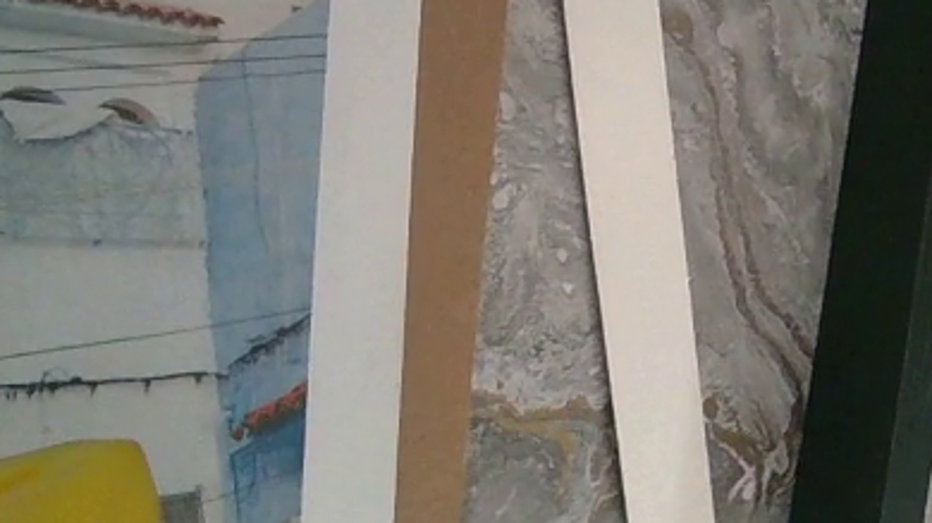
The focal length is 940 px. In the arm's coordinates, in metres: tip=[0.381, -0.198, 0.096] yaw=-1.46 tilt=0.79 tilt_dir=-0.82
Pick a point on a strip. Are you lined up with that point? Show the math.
Strip: pixel (467, 168)
Where the gripper would land if lowered vertically: (318, 354)
Error right in the picture ≈ 0.028 m
Error up in the picture ≈ 0.030 m
Picture right, in the arm's axes = (cos(yaw), sin(yaw)) = (cos(-1.46), sin(-1.46)) = (0.111, -0.994)
Picture up, in the arm's axes = (-sin(yaw), cos(yaw)) = (0.994, 0.111)
Move = error right × picture right + error up × picture up = 0.028 × (0.111, -0.994) + 0.030 × (0.994, 0.111) = (0.033, -0.025) m
Goal = tip + move = (0.381, -0.198) + (0.033, -0.025) = (0.414, -0.223) m
Length of the move = √(0.033² + (-0.025)²) = 0.041 m
Lined up (within 0.02 m)? 0.041 ≥ 0.02, so no
